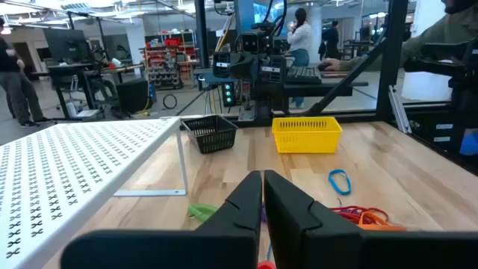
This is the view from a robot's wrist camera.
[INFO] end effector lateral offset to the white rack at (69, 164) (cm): left 19.2
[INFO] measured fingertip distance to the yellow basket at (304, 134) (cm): 44.6
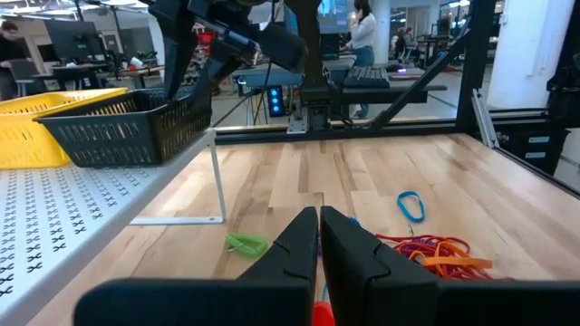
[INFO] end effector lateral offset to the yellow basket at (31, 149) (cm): left 25.4
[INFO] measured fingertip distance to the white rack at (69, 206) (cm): 20.0
